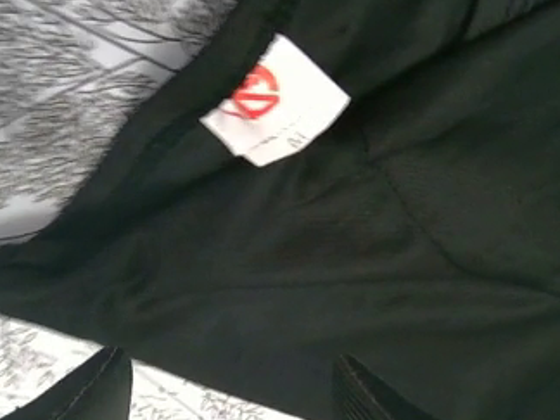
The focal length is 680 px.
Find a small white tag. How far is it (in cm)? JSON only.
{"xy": [289, 102], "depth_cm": 15.9}
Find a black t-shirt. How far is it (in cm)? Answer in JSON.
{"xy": [540, 225], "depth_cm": 20.8}
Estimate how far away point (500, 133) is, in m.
0.18
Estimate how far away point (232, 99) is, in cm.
16.0
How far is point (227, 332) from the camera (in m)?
0.22
